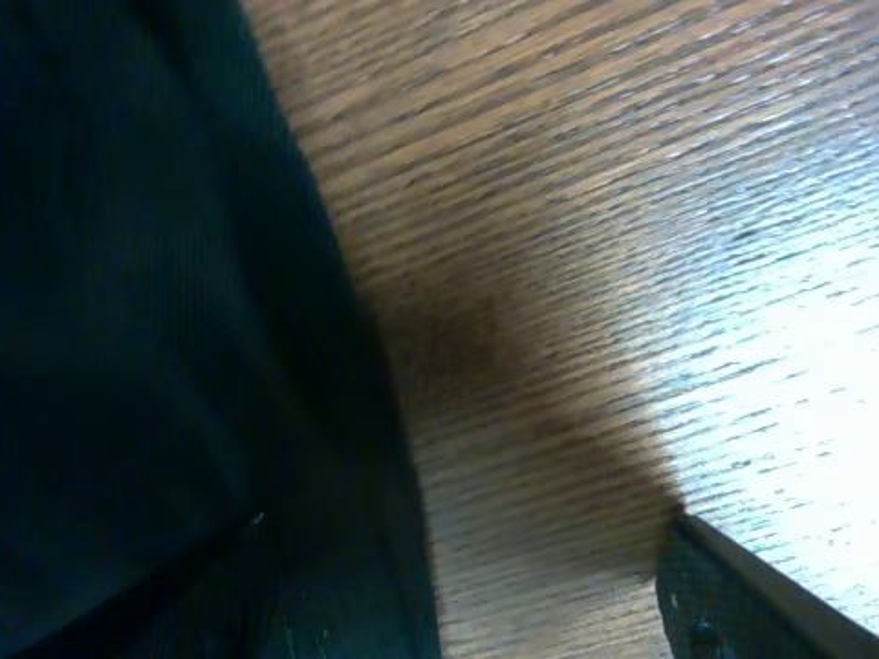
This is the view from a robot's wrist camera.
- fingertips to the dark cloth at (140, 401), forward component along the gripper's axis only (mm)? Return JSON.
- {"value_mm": 6}
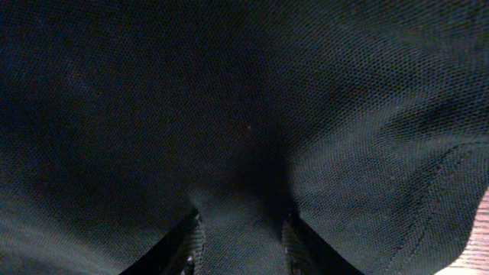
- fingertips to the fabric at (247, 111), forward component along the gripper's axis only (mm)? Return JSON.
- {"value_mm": 5}
